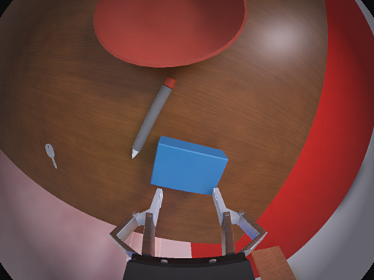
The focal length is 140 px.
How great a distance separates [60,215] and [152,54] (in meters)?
0.717

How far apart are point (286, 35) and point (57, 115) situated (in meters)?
0.359

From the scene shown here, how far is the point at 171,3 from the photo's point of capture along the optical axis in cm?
10.7

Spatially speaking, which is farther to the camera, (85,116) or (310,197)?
(310,197)

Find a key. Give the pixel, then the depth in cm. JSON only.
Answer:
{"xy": [51, 153], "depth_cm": 15.8}

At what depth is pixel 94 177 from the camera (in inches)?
7.00

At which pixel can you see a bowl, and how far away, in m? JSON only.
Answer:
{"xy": [168, 29], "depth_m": 0.119}

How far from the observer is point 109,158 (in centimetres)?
16.9

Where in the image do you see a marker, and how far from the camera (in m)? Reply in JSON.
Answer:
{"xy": [152, 115], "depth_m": 0.143}

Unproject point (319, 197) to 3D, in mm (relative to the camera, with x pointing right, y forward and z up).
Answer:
(2123, 1362, -918)

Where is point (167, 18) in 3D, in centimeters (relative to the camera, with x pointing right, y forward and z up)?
(-2.2, 11.4, 13.8)

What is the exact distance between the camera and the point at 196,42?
121 mm

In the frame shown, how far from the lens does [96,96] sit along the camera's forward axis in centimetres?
14.2

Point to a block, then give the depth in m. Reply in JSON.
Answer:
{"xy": [188, 166], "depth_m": 0.146}

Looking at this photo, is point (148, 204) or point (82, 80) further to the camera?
point (148, 204)

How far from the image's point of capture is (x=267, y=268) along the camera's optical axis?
1.259 meters

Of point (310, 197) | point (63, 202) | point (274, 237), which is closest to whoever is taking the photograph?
point (63, 202)

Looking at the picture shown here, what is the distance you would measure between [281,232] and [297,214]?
1.386ft

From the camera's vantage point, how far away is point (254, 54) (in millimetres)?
135

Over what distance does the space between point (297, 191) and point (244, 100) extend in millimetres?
1777

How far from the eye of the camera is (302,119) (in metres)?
0.165
